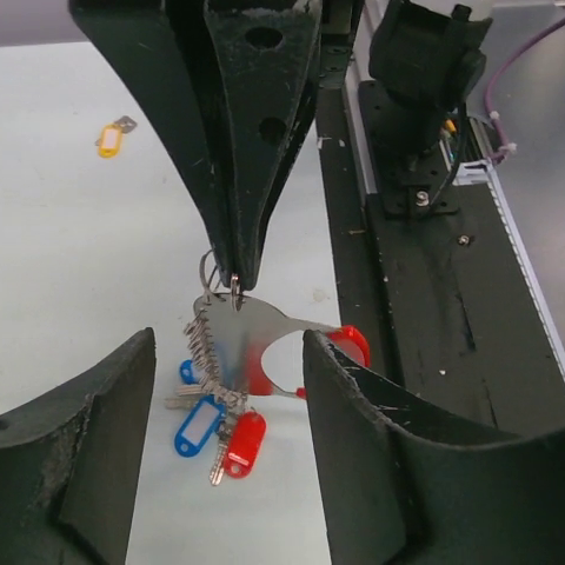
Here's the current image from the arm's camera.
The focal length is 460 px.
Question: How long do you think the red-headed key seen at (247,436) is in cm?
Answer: 4.7 centimeters

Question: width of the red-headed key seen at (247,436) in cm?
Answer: 2.0 centimeters

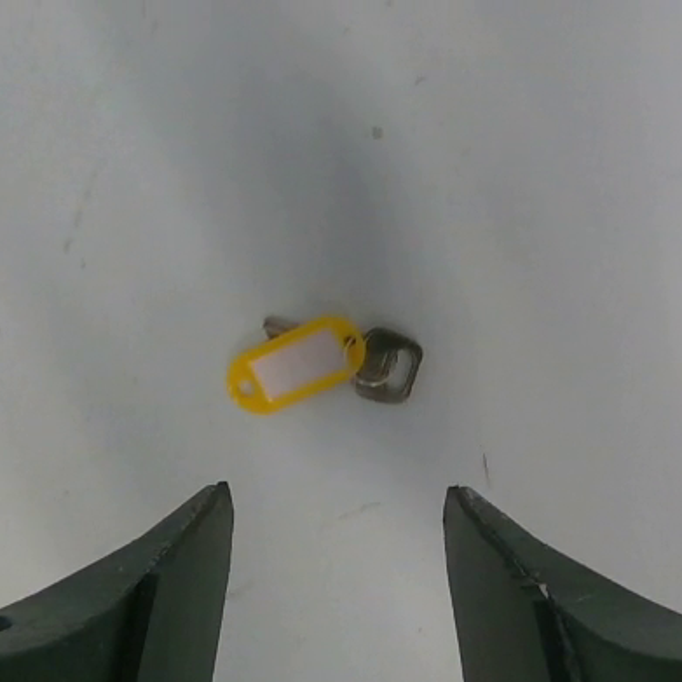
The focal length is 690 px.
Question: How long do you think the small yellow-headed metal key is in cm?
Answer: 4.9 centimeters

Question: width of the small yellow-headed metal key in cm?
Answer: 2.4 centimeters

